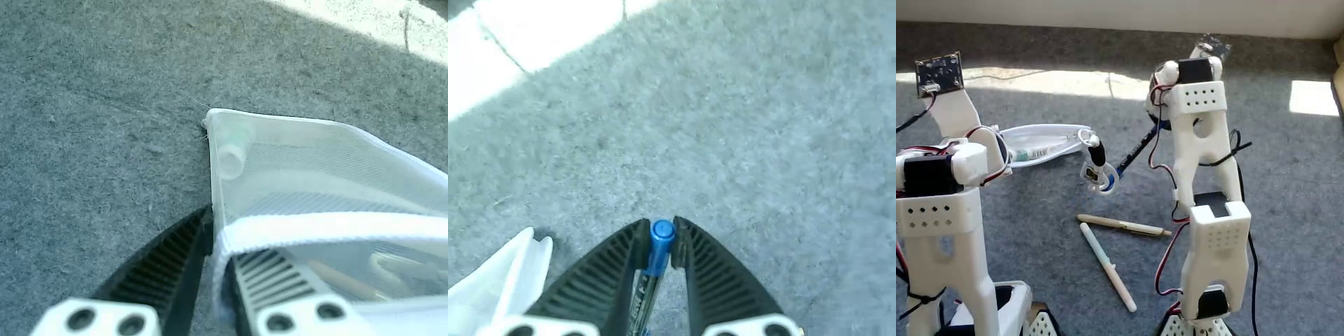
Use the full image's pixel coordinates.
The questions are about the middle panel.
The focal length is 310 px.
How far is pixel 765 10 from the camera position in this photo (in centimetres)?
18.5

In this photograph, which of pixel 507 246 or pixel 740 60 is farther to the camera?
pixel 507 246

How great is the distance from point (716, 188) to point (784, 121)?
0.06 metres

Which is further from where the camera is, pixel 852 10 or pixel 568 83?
pixel 568 83

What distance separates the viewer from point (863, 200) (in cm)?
20.0

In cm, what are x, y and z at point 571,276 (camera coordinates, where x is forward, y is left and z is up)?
(9.2, 3.2, -3.1)

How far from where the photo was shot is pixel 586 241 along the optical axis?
240mm

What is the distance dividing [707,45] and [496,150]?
0.17m

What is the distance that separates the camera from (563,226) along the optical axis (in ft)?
0.79

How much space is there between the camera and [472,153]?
0.782 ft

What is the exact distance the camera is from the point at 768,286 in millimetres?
224

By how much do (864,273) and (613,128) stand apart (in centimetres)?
19.5

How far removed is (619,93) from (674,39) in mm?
50

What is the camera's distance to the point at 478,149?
237 millimetres

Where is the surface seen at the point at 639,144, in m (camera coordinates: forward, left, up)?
(0.217, 0.027, 0.017)

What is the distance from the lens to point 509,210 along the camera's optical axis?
0.804ft

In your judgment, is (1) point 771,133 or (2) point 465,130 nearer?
(1) point 771,133
